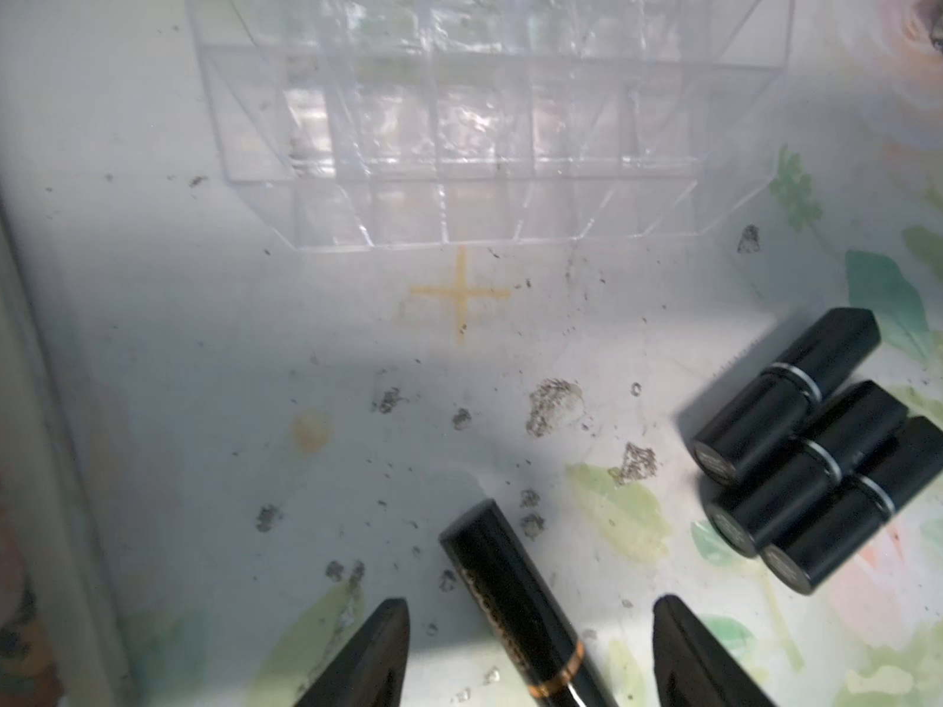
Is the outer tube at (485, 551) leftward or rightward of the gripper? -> Left
